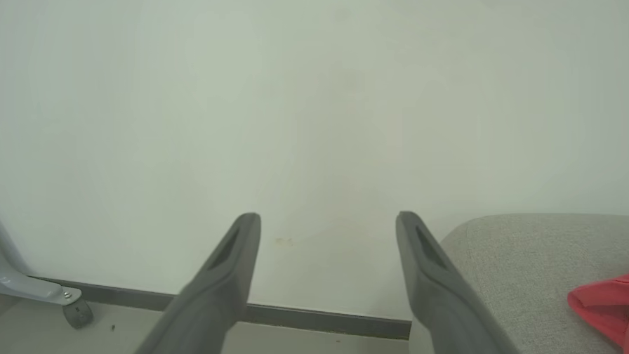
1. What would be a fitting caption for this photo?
A gripper faces a blank pale wall beside a grey upholstered surface with red fabric on it.
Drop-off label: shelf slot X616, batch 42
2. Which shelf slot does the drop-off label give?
The label gives shelf slot X616.
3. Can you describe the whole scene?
Two dark gripper fingers reach up from the bottom of the view toward a plain, pale wall with a dark baseboard. On the right is a rounded grey upholstered surface with a piece of red fabric on it. At the lower left, a caster wheel on a light-coloured leg rests on the floor.
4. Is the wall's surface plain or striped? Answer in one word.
Plain
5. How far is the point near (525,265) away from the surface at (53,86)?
about 0.711 m
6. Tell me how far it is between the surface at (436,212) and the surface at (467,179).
about 0.068 m
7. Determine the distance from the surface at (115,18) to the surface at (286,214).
about 0.366 m
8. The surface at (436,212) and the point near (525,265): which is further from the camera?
the surface at (436,212)
